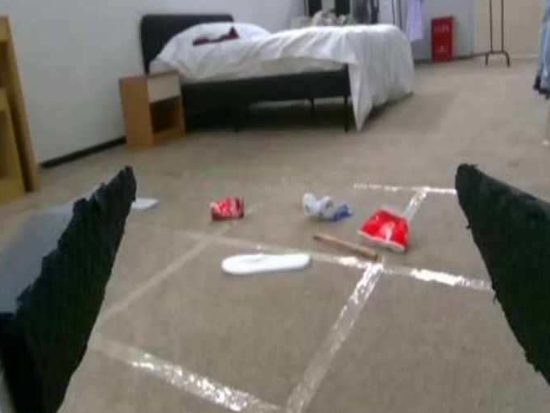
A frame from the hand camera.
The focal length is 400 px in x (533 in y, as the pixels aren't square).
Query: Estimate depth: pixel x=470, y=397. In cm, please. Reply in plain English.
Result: From the viewpoint of this photo, pixel x=470, y=397 is 72.2 centimetres away.
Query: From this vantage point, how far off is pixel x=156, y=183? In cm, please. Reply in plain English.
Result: The distance from the camera to pixel x=156, y=183 is 223.7 centimetres.
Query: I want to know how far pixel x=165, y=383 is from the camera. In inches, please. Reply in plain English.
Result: The camera sees pixel x=165, y=383 at a depth of 33.1 inches.
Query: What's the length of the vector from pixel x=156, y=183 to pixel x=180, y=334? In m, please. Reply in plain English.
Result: Pixel x=156, y=183 and pixel x=180, y=334 are 1.372 metres apart.
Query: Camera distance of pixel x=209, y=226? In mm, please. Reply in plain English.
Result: From where the picture was taken, pixel x=209, y=226 is about 1577 millimetres away.
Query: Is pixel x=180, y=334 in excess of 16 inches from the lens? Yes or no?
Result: yes
